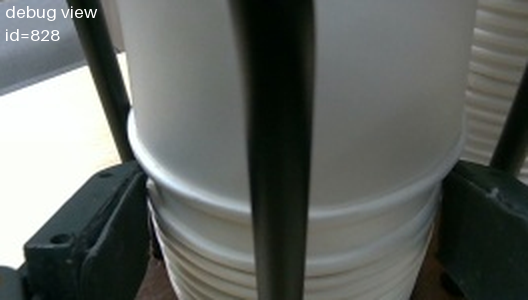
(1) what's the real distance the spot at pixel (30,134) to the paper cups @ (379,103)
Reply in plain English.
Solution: In the real scene, the spot at pixel (30,134) and the paper cups @ (379,103) are separated by 20.3 cm, point to point.
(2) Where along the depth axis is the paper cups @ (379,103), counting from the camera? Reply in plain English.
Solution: The depth at the paper cups @ (379,103) is 6.1 cm.
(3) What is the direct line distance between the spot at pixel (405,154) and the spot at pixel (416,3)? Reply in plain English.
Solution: The spot at pixel (405,154) and the spot at pixel (416,3) are 2.4 cm apart.
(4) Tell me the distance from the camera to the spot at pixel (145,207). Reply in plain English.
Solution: Looking through the camera, the spot at pixel (145,207) is about 9.0 cm away.
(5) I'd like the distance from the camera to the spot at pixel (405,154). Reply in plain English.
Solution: The spot at pixel (405,154) has a depth from the camera of 6.8 cm.
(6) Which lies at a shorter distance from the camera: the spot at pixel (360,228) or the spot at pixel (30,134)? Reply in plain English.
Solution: Between the spot at pixel (360,228) and the spot at pixel (30,134), the one closer to the camera is the spot at pixel (360,228).
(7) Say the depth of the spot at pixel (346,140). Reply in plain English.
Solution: Measured from the camera, the spot at pixel (346,140) is 6.3 cm away.
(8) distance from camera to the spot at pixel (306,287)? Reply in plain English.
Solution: The spot at pixel (306,287) has a depth from the camera of 7.5 cm.
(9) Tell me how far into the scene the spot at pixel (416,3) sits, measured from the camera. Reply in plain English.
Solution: The camera sees the spot at pixel (416,3) at a depth of 5.5 cm.
